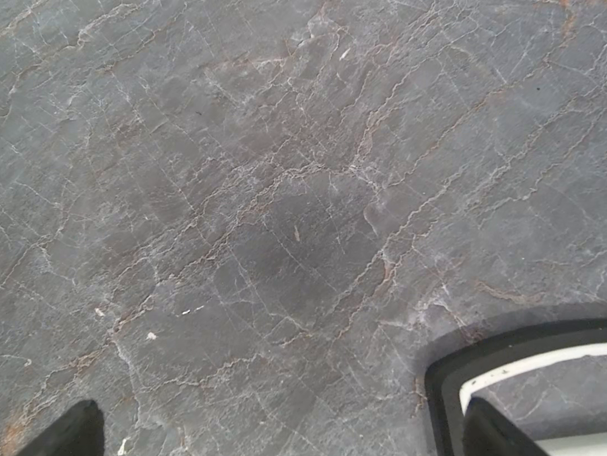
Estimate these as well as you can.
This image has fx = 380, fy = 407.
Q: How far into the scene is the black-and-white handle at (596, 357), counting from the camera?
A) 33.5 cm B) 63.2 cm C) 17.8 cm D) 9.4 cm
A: C) 17.8 cm
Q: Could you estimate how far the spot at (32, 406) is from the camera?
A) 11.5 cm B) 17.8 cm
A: B) 17.8 cm
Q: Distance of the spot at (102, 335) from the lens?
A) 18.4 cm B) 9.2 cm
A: A) 18.4 cm
